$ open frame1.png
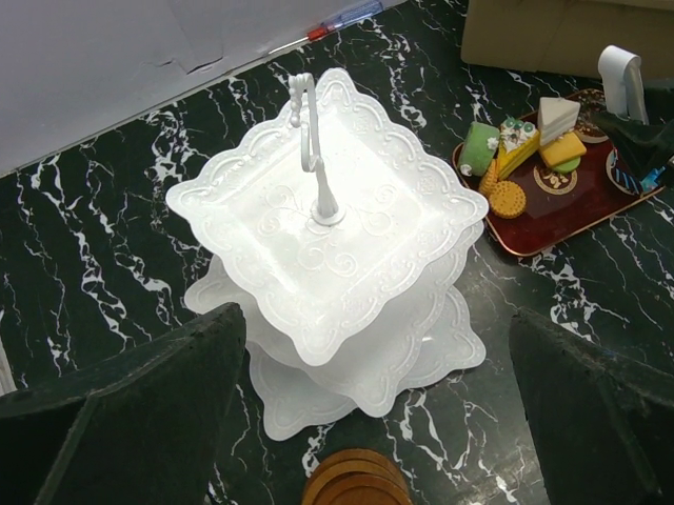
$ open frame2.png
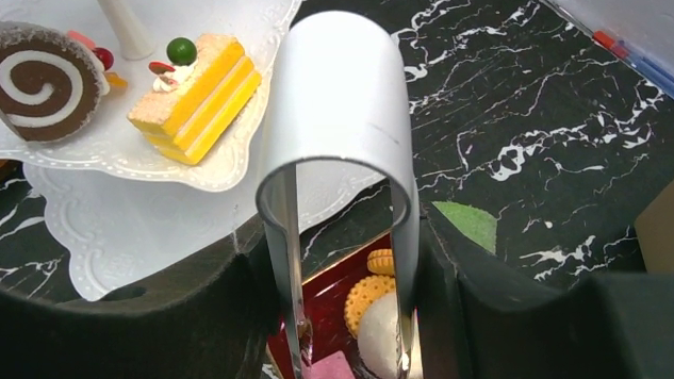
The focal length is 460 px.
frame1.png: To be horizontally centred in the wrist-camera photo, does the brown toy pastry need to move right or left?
Left.

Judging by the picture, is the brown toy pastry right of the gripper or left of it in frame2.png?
Left.

